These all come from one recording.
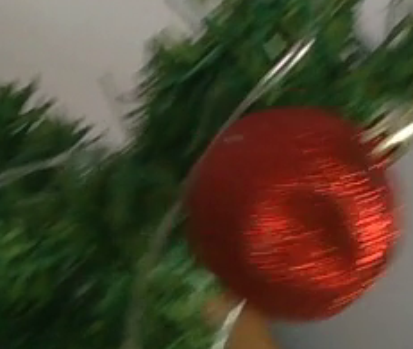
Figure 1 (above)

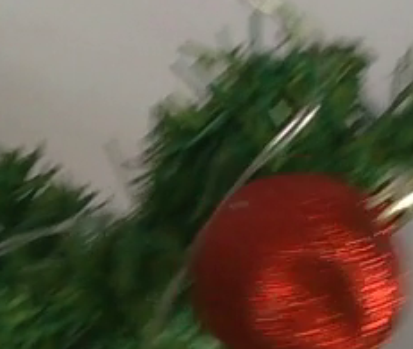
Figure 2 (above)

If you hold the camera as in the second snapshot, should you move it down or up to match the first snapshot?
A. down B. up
A
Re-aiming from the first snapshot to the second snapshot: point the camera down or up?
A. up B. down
A
